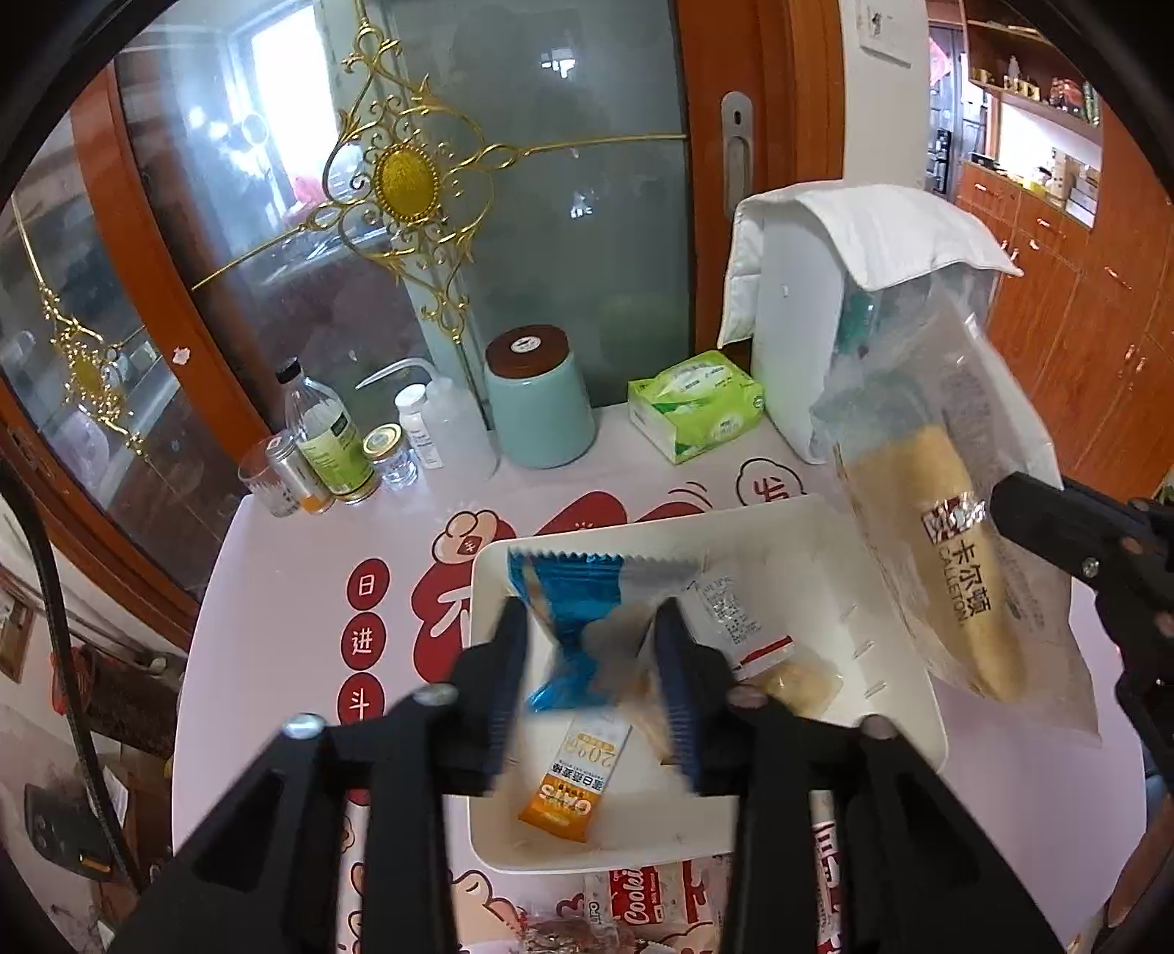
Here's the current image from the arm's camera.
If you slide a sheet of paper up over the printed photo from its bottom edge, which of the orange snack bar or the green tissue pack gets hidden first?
The orange snack bar.
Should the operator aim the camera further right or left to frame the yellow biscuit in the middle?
Right.
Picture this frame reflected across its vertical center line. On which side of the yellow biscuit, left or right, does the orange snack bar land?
Right.
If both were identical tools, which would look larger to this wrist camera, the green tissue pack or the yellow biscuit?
The yellow biscuit.
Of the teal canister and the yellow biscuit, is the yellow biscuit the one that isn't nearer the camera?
No.
